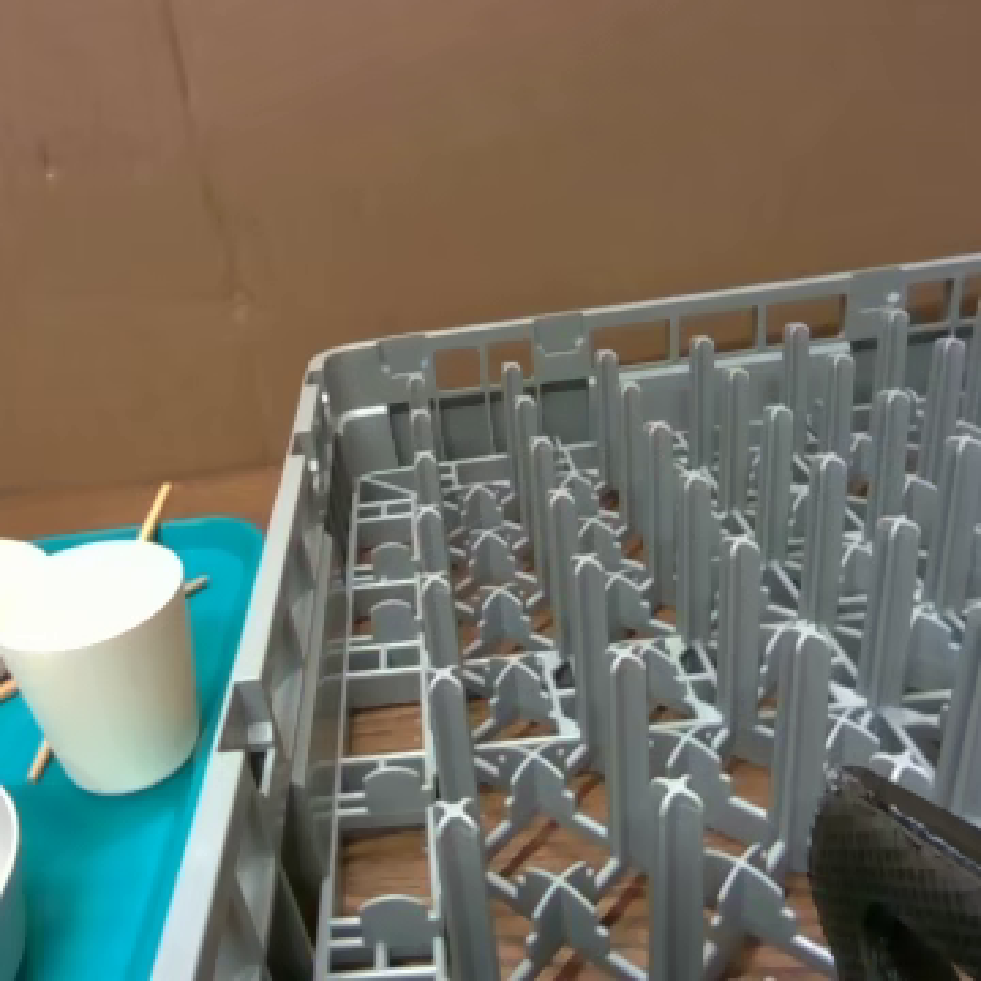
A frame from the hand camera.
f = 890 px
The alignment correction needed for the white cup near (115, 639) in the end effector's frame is 9.8 centimetres left and 11.1 centimetres down.
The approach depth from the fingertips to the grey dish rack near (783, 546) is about 29.5 centimetres.
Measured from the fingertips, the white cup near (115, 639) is 24.5 centimetres away.
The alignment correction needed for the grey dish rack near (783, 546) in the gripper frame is 18.5 centimetres right and 12.6 centimetres down.
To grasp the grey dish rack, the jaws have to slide right.
